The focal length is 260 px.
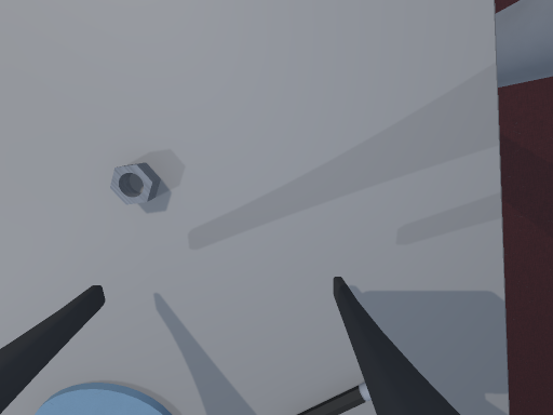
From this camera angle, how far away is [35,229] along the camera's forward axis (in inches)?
4.94

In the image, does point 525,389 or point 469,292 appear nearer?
point 469,292

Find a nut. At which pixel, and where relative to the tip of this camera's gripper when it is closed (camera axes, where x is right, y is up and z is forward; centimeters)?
(126,188), offset (-4.2, 4.2, 0.8)

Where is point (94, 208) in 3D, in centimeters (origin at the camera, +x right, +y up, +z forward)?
(-8.4, 0.0, 12.3)

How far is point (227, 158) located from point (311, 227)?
5.0cm

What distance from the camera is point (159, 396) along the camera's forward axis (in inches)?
6.02

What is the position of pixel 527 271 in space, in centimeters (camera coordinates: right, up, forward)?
(77.7, -19.9, 81.8)

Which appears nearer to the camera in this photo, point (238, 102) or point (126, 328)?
point (238, 102)

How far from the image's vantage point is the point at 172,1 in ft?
0.329

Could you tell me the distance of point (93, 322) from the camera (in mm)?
140

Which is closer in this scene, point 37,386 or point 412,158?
point 412,158

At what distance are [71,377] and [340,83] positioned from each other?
0.208 metres

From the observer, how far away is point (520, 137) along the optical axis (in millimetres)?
710

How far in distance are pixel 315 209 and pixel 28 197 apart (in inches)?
5.20

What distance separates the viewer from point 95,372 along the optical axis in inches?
5.85

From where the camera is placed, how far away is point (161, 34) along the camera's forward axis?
10.3 centimetres

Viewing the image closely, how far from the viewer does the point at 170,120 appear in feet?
0.367

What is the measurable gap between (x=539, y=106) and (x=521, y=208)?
0.904 ft
